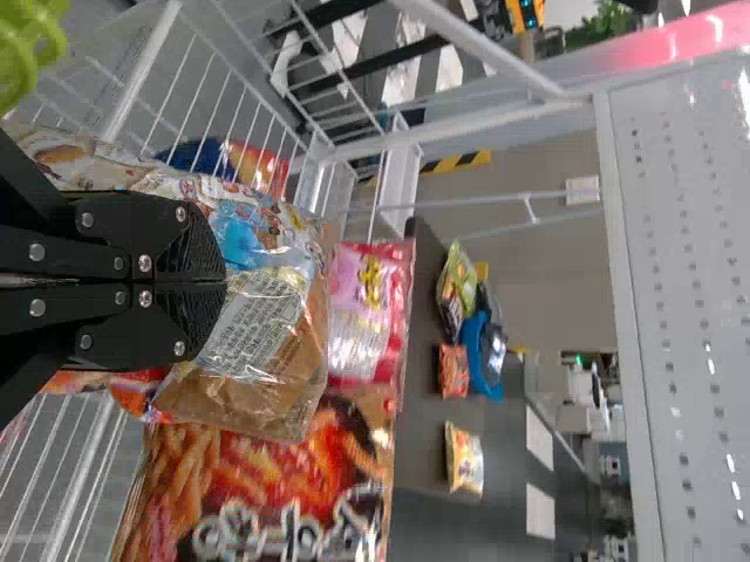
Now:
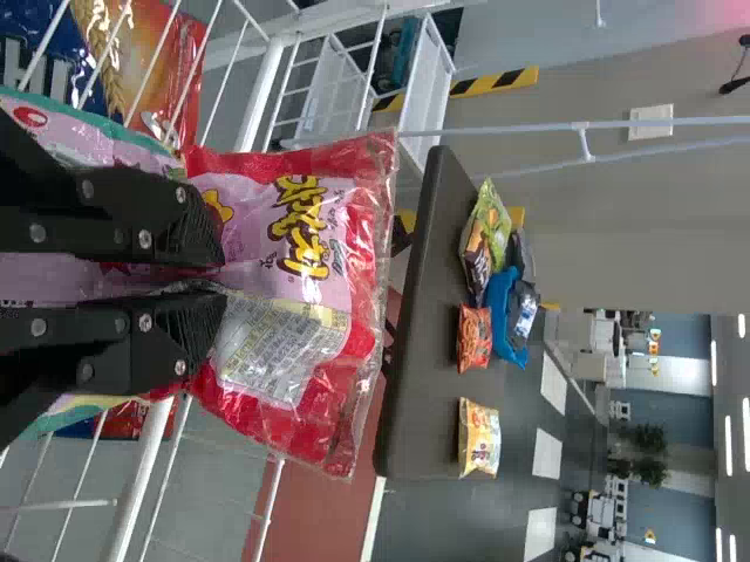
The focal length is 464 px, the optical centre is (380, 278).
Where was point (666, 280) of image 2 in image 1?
[613, 319]
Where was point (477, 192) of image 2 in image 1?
[447, 251]
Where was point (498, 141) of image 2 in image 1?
[462, 209]
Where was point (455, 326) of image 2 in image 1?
[436, 362]
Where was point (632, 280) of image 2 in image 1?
[585, 321]
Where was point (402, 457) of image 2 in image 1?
[400, 471]
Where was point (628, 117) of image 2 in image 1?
[565, 187]
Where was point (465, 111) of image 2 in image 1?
[434, 186]
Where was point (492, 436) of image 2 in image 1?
[475, 457]
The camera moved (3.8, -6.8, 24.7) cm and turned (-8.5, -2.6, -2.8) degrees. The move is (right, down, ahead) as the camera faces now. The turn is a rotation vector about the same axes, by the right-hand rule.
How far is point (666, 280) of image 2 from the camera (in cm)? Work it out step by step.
In image 1: (613, 319)
Lens distortion: small
Without the rotation = (613, 319) rotated by (8.5, 2.6, 2.8) degrees = (638, 262)
Parallax in x = 638 - 666 = -28 px
Pixels from centre = 638 - 380 = 258 px
Depth = (focal length × move right - pixels from centre × move ahead) / parallax = (464 × 3.8 - 258 × 24.7) / (-28) = (1763.2 - 6372.6) / (-28) = -4609.4 / (-28) = 164.6 cm
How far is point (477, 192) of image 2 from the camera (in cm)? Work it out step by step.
In image 1: (447, 251)
Lens distortion: small
Without the rotation = (447, 251) rotated by (8.5, 2.6, 2.8) degrees = (473, 184)
Parallax in y = 184 - 192 = -8 px, too small to triangulate
Estimated depth ≈ 130.7 cm
